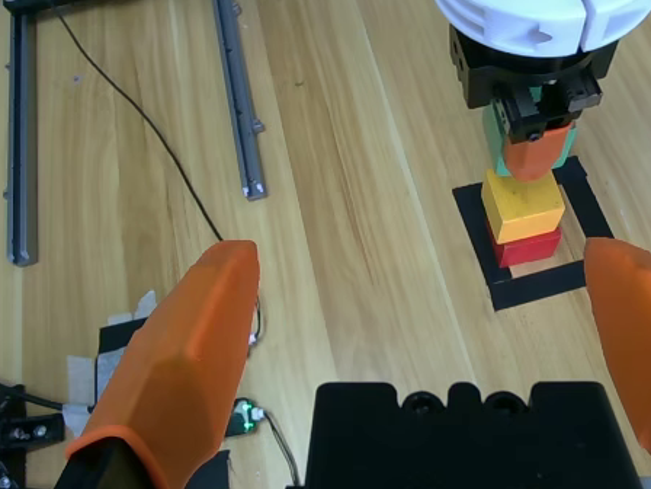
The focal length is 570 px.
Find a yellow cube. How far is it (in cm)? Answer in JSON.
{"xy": [523, 208], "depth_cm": 34.8}
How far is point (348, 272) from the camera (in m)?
0.424
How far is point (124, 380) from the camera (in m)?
0.091
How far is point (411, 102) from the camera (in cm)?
48.0
